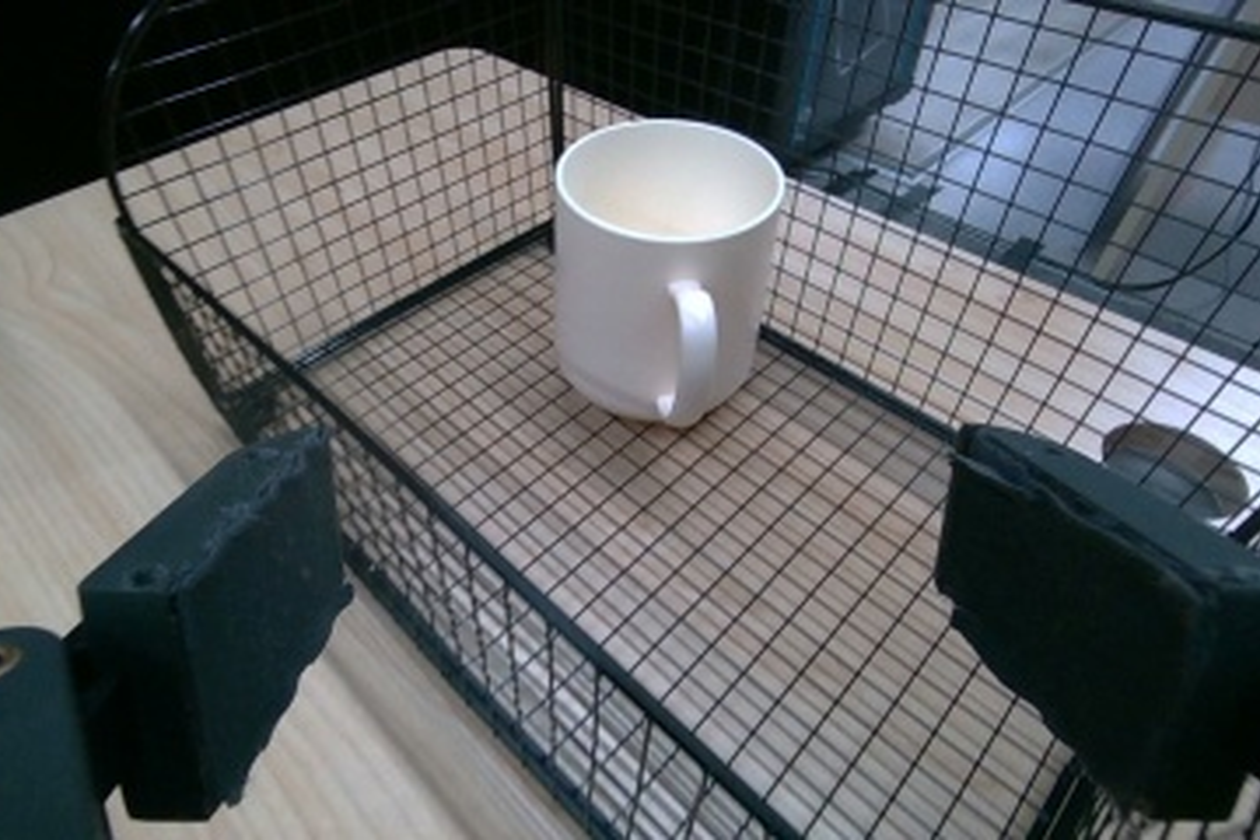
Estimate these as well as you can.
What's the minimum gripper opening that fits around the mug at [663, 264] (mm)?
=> About 77 mm across.
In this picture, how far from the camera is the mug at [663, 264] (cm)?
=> Depth: 24.5 cm.
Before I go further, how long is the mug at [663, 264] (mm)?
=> Probably 116 mm.
